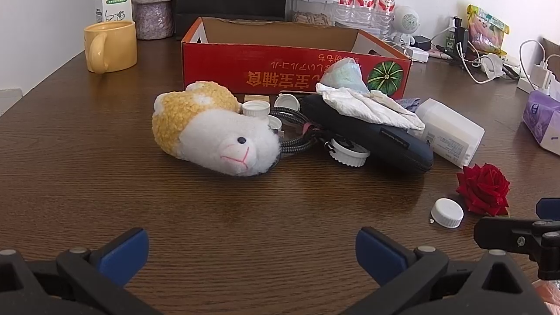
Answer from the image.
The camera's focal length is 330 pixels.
### Which of the plush toy or the yellow mug has the larger y coordinate if y increases downward in the image? Format: JSON
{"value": "the plush toy"}

### Would pulling the plush toy toward the yellow mug mean dragging it to the left in the image? Format: JSON
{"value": "yes"}

### If the yellow mug tows the plush toy behind it, which way is the pair heading in the image, right or left? Format: JSON
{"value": "left"}

### Which of the yellow mug or the plush toy could a straight wire from the camera reach using the shorter length? Format: JSON
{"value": "the plush toy"}

